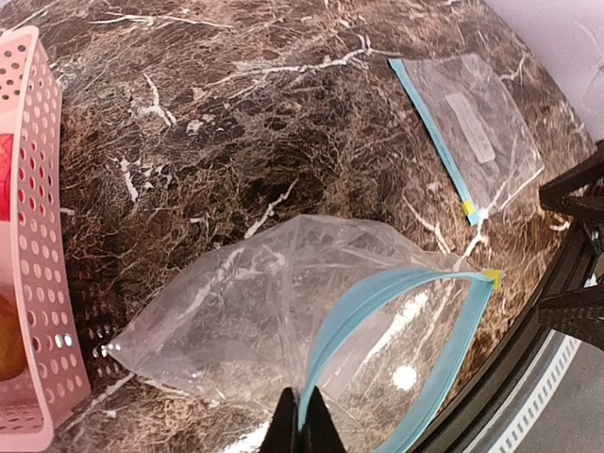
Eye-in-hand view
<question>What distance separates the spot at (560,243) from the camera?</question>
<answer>31.7 cm</answer>
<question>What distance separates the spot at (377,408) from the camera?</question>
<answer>22.7 cm</answer>
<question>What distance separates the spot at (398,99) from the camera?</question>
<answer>31.0 cm</answer>
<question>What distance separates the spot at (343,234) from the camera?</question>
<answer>25.4 cm</answer>
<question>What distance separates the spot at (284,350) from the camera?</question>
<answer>22.0 cm</answer>
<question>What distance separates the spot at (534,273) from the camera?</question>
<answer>29.5 cm</answer>
